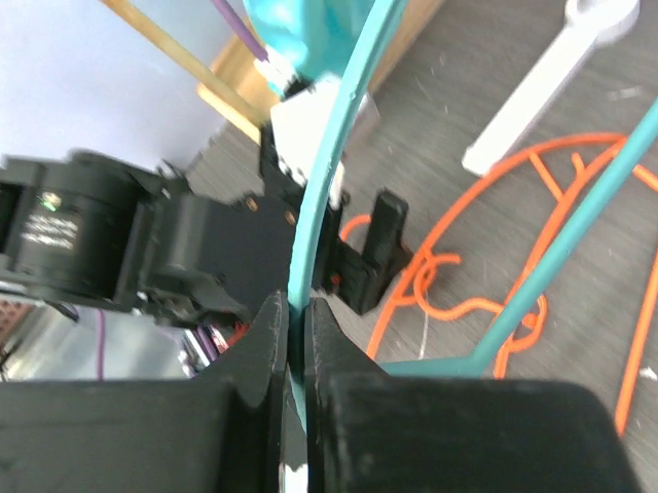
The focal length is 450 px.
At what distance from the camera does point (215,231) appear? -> Roughly 0.196 meters from the viewpoint.
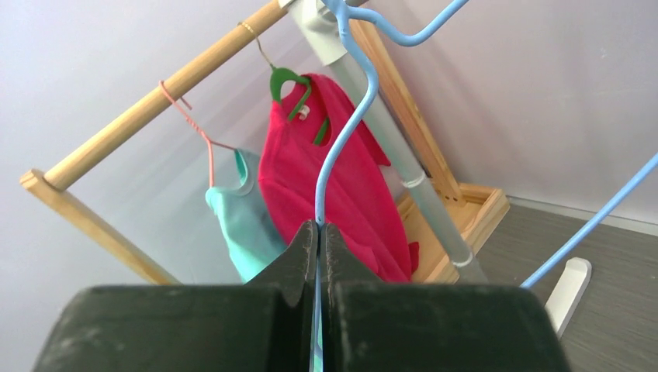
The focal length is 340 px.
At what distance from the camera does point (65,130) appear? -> Roughly 0.523 meters from the viewpoint.
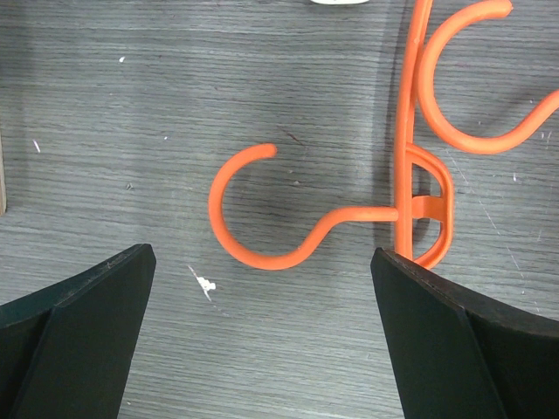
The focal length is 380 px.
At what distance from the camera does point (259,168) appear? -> Roughly 0.194 meters from the viewpoint.
